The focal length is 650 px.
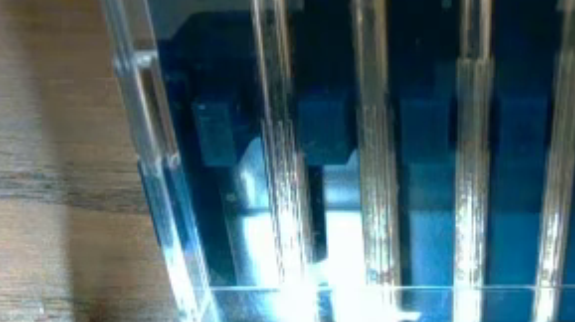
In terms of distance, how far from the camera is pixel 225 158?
0.070 meters

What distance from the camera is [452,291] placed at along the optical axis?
0.237ft

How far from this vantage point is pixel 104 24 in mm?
76

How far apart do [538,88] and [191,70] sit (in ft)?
0.116

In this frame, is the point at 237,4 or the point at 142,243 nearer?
the point at 237,4

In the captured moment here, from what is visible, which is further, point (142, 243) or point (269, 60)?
point (142, 243)

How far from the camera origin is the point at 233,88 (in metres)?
0.069

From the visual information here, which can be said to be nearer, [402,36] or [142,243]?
[402,36]

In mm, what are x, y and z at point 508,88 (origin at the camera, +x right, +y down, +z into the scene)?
(22, -7, 63)

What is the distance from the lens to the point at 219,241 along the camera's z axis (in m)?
0.076

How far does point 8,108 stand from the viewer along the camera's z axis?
0.274ft

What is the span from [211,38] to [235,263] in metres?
0.025

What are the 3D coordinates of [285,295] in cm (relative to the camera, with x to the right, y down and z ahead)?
(0.0, 1.6, 7.7)

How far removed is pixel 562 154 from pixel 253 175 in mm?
33

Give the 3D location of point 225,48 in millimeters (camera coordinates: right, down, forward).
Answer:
(-6, -11, 68)

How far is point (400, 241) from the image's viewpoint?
0.233ft

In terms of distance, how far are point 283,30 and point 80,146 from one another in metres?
0.032

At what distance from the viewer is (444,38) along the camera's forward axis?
63mm

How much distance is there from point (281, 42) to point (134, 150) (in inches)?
1.01

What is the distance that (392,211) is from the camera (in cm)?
7.0
